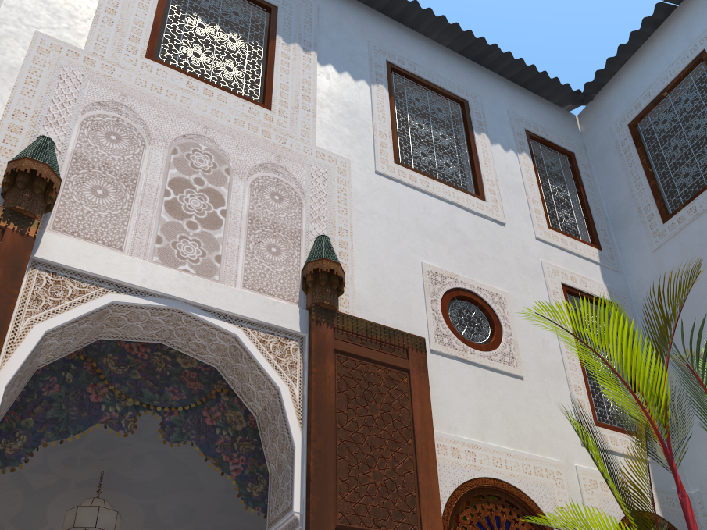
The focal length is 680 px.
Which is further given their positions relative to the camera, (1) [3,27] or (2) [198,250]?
(1) [3,27]

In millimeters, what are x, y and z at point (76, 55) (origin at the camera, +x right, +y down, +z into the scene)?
(-1239, -922, 3282)

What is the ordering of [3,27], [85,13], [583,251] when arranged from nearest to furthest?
[3,27] < [85,13] < [583,251]

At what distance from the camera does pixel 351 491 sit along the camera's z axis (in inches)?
96.8

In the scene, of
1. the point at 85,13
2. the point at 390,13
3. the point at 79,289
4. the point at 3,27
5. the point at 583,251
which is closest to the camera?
the point at 79,289

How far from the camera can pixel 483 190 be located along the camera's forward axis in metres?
4.31

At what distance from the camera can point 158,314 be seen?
2.69 m

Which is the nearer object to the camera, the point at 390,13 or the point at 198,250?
the point at 198,250

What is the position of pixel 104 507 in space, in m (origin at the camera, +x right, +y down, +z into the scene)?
(-1.27, 1.22, 3.33)

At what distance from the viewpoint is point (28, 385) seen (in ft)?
8.19

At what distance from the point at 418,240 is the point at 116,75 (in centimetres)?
164

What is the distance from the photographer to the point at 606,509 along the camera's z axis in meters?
3.13

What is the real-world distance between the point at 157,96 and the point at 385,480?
2.07 meters

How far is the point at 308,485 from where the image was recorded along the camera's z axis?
7.89ft

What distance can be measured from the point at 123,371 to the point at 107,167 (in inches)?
34.0

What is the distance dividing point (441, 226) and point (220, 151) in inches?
49.8

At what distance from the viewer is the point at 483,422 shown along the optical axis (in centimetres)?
310

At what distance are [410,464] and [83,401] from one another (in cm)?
129

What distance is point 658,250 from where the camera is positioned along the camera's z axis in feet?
14.3

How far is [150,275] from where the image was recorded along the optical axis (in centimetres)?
270

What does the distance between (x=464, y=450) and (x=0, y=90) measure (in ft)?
8.00

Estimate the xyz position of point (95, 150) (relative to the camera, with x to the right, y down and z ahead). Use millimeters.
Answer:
(-1072, -467, 2984)
